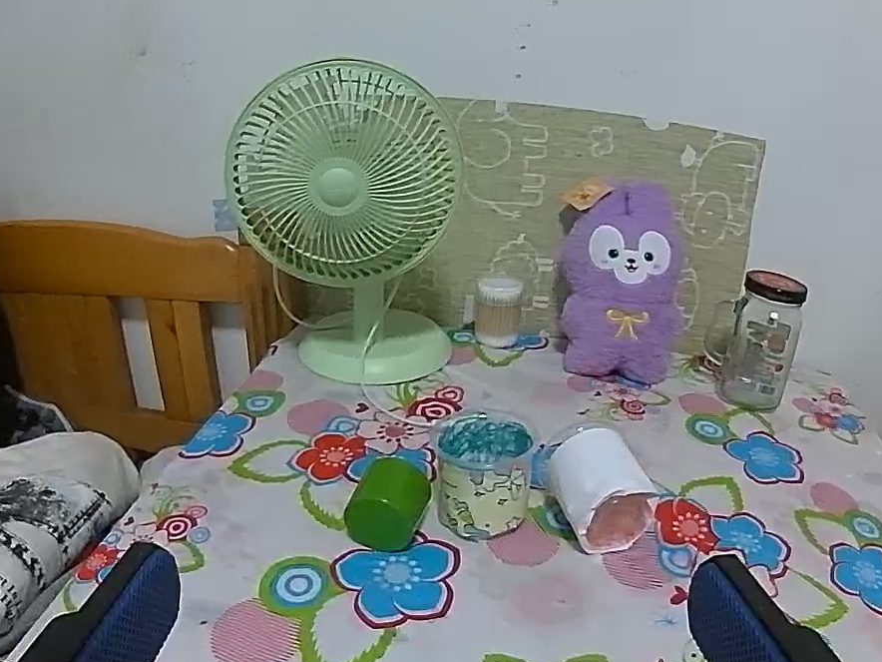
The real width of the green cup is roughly 0.049 m.
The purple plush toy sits 0.638 m from the camera.
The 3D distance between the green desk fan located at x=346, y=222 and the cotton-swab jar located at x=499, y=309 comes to 0.255 m.
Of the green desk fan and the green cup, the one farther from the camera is the green desk fan.
